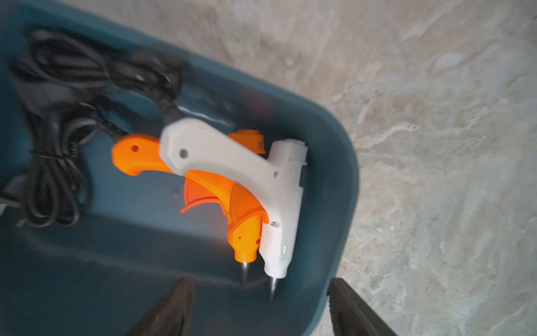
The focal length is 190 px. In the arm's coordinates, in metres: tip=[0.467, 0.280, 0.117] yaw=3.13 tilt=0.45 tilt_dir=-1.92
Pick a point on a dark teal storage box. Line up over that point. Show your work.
Dark teal storage box: at (84, 277)
Where the gripper would land: (250, 242)
Offset right in the image ~ -0.133 m
Offset up in the image ~ -0.028 m
Image right, in the arm's axes = (cos(yaw), sin(yaw)) = (cos(3.13), sin(3.13)) = (-1.000, 0.012)
Image up, in the arm's axes = (-sin(yaw), cos(yaw)) = (-0.012, -1.000)
Move = offset right * image right + offset up * image up = -0.133 * (-1.000, 0.012) + (-0.028) * (-0.012, -1.000) = (0.133, 0.026) m
New position = tip + move = (0.467, 0.280) + (0.133, 0.026) = (0.600, 0.306) m
Distance to move = sqrt(0.133**2 + 0.026**2) = 0.136 m
Lined up to begin with (within 0.02 m)? 0.136 >= 0.02, so no
